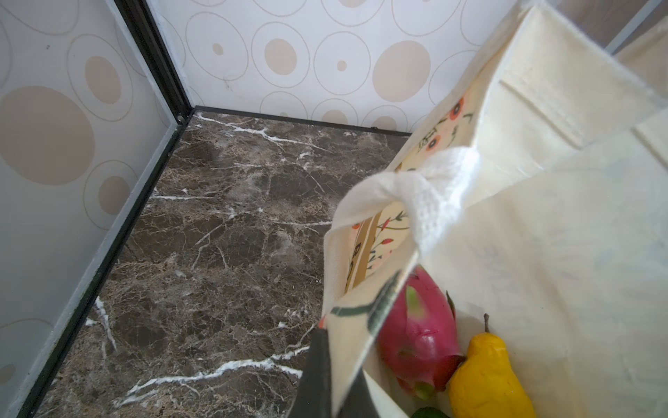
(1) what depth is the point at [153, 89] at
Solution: Roughly 43.9 centimeters
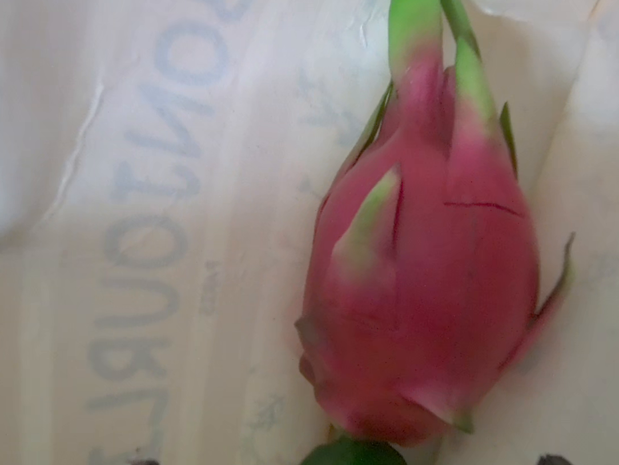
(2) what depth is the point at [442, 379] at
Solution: Roughly 10.9 centimeters
